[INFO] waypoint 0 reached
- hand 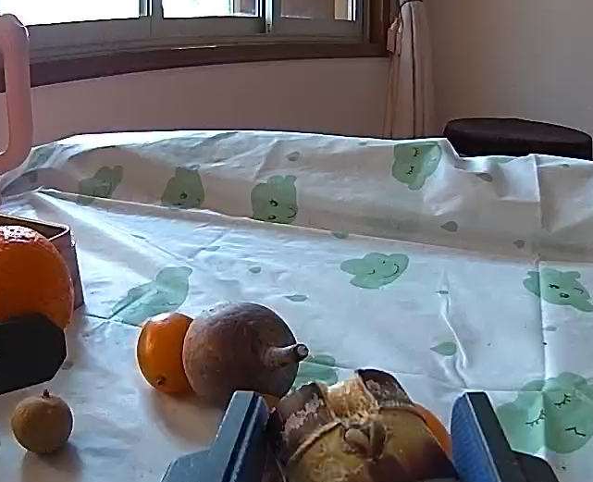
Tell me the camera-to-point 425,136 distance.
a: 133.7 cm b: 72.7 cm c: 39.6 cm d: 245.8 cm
d: 245.8 cm
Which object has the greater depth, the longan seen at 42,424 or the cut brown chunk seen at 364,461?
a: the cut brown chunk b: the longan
b: the longan
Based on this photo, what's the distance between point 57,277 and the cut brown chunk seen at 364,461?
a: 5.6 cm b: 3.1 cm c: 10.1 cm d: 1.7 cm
c: 10.1 cm
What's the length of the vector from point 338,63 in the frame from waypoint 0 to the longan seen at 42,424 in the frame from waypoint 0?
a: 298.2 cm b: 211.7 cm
b: 211.7 cm
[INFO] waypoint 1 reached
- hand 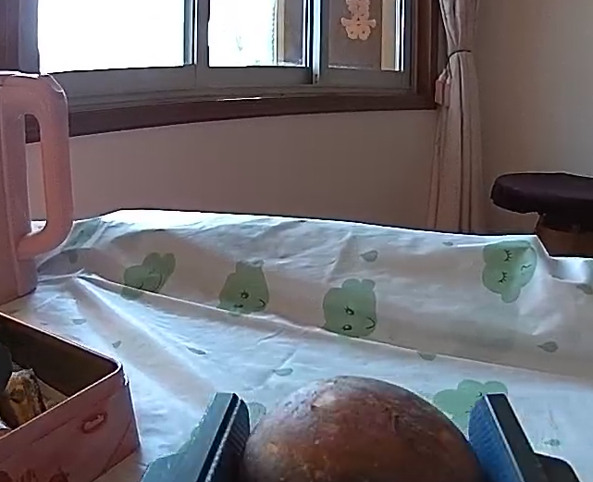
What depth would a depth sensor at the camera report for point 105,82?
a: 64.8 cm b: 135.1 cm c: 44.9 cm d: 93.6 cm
b: 135.1 cm
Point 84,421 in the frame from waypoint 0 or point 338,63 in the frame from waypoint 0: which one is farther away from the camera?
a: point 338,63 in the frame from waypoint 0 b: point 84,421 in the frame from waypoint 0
a: point 338,63 in the frame from waypoint 0
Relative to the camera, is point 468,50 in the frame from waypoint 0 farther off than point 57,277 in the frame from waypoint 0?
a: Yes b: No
a: Yes
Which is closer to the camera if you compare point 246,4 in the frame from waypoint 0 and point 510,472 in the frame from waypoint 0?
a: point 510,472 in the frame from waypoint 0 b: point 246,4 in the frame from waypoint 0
a: point 510,472 in the frame from waypoint 0
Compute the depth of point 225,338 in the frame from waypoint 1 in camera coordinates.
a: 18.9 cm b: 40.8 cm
b: 40.8 cm
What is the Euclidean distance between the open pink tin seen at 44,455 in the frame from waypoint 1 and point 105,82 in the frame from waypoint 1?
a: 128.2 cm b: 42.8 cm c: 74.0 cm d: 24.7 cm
a: 128.2 cm
